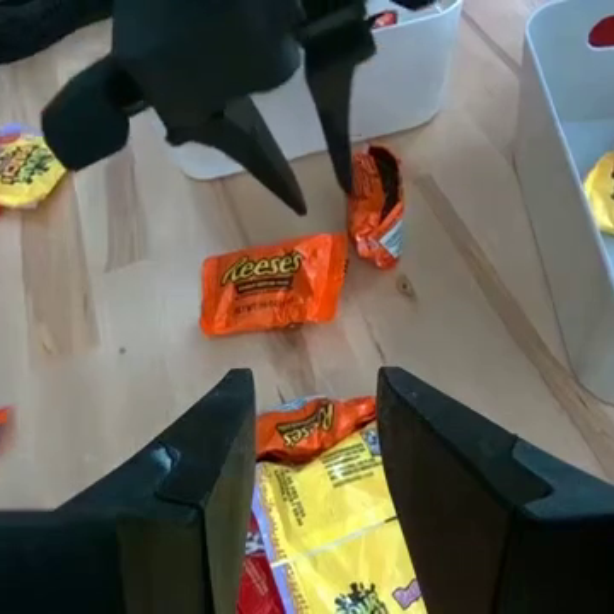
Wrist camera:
<question>Using a camera-centered coordinate system with x right, y down, z forward, where is the orange candy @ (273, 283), in cm?</question>
<answer>(-0.2, -1.1, 29.7)</answer>
